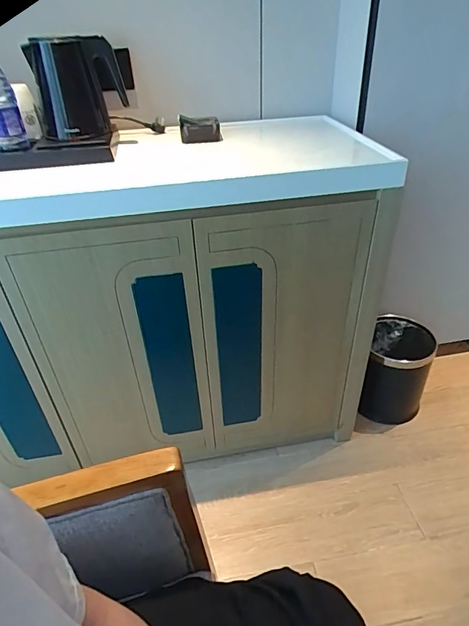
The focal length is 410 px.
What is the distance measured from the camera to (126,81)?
945 millimetres

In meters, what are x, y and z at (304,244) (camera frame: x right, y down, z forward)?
(0.141, -0.138, 0.820)

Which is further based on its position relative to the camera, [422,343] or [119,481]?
[422,343]

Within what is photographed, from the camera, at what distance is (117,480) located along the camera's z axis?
1.511 feet

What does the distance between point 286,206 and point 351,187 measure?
12.7cm

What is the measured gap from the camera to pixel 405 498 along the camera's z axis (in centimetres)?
110.2

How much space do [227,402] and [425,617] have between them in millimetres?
636

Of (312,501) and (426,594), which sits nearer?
(426,594)

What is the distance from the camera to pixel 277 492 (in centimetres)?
112.5

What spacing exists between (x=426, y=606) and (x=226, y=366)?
68.9 centimetres

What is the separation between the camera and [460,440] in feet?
4.050

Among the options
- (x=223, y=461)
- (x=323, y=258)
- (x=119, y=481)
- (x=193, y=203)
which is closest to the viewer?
(x=119, y=481)

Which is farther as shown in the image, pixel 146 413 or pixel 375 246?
pixel 146 413

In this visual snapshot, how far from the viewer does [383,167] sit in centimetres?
75.2

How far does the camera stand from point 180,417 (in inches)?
42.08

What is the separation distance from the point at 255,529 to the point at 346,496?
10.44 inches

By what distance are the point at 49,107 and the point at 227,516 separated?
1052 mm

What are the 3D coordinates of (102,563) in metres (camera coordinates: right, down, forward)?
(-0.163, 0.310, 0.504)

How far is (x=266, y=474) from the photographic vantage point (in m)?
1.169

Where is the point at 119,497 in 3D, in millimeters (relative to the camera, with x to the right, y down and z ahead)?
(-132, 213, 469)

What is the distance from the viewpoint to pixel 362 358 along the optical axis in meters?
1.067

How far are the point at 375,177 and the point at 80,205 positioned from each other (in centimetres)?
53.7

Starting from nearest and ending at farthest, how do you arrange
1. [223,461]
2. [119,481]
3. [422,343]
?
[119,481]
[223,461]
[422,343]
